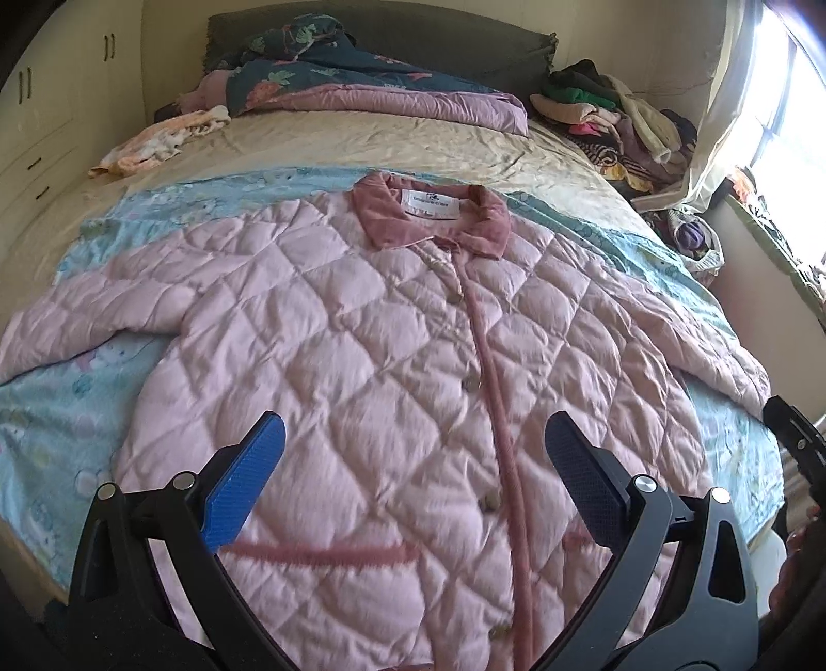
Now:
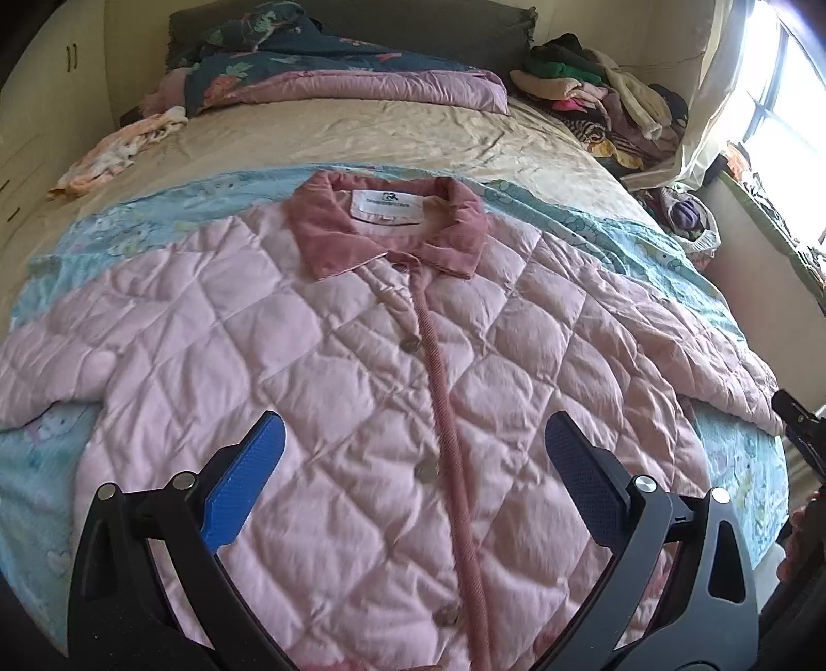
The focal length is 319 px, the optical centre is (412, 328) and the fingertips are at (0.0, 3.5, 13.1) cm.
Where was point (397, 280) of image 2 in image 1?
[442, 256]
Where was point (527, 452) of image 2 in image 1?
[546, 379]
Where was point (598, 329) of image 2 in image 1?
[599, 304]
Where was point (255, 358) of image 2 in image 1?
[332, 299]
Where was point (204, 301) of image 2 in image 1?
[283, 257]
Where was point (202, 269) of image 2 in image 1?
[278, 235]
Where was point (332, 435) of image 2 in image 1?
[398, 354]
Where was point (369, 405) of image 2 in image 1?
[426, 336]
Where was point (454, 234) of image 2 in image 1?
[485, 227]
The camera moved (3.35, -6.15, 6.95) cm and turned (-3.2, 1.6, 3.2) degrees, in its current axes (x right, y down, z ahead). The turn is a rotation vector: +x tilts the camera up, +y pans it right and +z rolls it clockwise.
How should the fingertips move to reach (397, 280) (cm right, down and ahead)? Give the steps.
In image 1: (442, 256)
Lens distortion: small
Corrected for the turn = (442, 256) rotated by (3.2, -1.6, -3.2) degrees = (429, 236)
Parallax in y = 236 − 280 = -44 px
Pixels from centre = 236 − 328 = -92 px
Depth = (focal length × move down − pixels from centre × move ahead) ÷ parallax = (319 × (-6.15) − (-92) × 6.95) ÷ (-44) = (-1961.85 − (-639.4)) ÷ (-44) = -1322.45 ÷ (-44) = 30.1 cm
Right of the camera = (x − centre x) × depth ÷ focal length = (397 − 412) × 30.1 ÷ 319 = -1.4 cm
Down from the camera = (y − centre y) × depth ÷ focal length = (280 − 328) × 30.1 ÷ 319 = -4.5 cm
Offset = (right, down, depth) − fingertips = (-1.4, -4.5, 30.1) − (0.0, 3.5, 13.1) = (-1.4, -8.0, 17.0) cm
Between the fingers? no
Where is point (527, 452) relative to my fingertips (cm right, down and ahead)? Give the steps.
In image 1: (546, 379)
Lens distortion: too large to triangulate
Estimated depth ≈ 19.4 cm
Right of the camera ≈ 7.7 cm
Down from the camera ≈ 8.3 cm
Offset = (right, down, depth) − fingertips = (7.7, 8.3, 19.4) − (0.0, 3.5, 13.1) = (7.7, 4.8, 6.3) cm
Between the fingers? no
